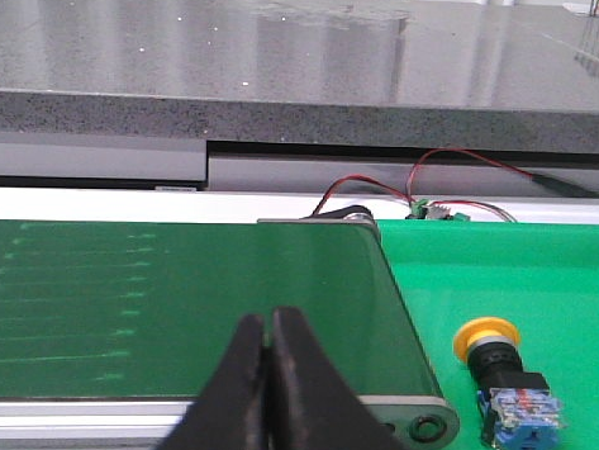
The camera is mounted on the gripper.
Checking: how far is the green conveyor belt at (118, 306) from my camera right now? I'd say 31.4 centimeters.
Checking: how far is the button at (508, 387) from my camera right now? I'd say 34.0 centimeters.
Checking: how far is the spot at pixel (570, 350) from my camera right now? I'd say 41.7 centimeters.
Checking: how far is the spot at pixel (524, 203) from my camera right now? I'd say 60.4 centimeters.
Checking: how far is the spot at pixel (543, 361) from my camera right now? I'd say 40.5 centimeters.
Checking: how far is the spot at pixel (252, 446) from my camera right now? I'd say 7.3 centimeters.
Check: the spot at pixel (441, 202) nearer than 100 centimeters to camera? yep
